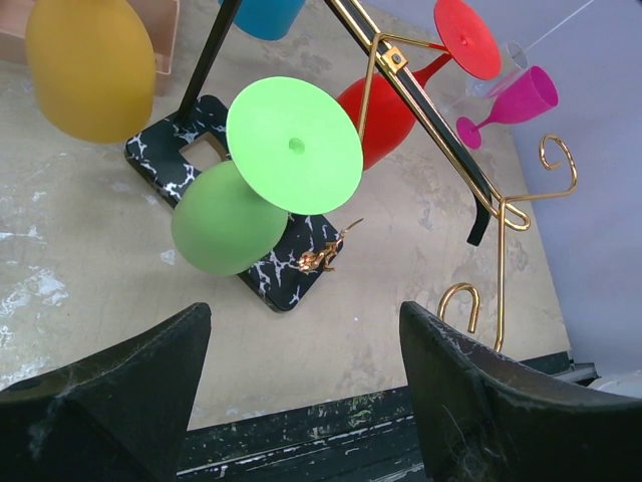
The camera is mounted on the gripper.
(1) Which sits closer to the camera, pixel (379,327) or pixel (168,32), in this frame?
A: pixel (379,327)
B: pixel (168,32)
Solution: B
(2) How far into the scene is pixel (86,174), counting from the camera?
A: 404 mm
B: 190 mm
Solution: A
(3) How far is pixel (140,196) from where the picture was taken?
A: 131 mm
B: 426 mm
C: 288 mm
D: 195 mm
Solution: B
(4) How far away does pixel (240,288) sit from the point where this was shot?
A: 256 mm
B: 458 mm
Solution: B
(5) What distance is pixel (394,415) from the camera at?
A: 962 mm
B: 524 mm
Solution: B
